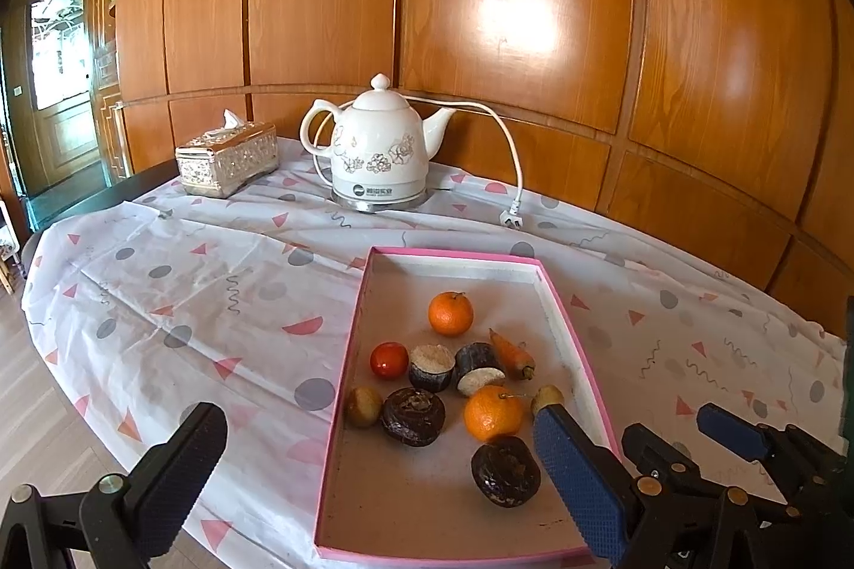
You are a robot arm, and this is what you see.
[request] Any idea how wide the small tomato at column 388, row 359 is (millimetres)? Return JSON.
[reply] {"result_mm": 29}
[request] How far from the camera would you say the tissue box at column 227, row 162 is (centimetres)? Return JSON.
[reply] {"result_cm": 56.2}
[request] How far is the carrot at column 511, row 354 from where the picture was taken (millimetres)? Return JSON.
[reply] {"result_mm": 280}
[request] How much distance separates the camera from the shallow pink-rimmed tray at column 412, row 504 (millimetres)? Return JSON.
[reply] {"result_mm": 201}
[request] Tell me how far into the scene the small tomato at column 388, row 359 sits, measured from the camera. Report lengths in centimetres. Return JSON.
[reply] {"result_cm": 27.0}
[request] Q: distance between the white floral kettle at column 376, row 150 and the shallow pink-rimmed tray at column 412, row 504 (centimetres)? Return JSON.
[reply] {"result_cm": 43.2}
